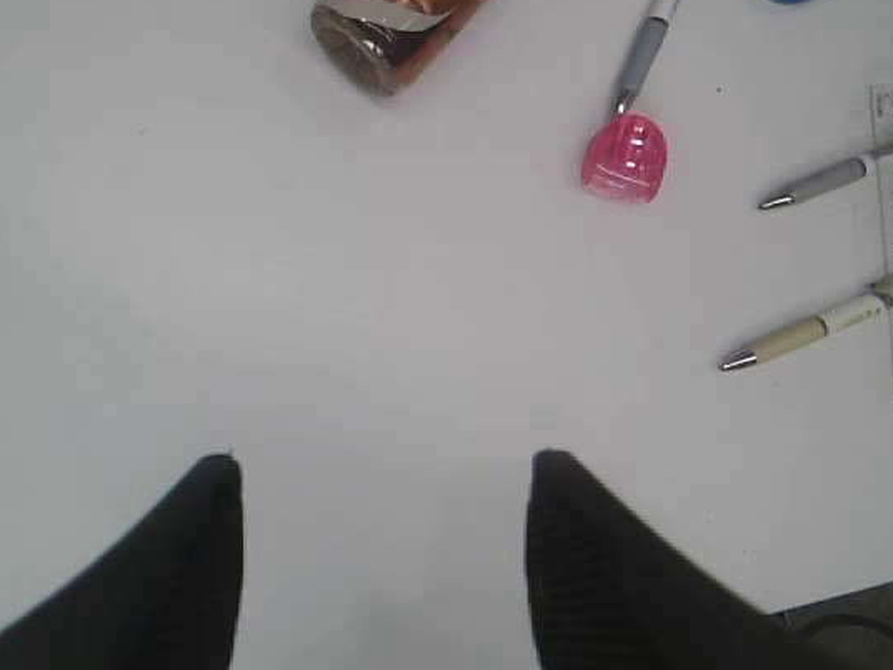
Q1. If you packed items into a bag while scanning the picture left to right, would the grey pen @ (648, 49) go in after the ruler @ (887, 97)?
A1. no

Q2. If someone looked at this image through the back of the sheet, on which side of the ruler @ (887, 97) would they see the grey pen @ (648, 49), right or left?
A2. right

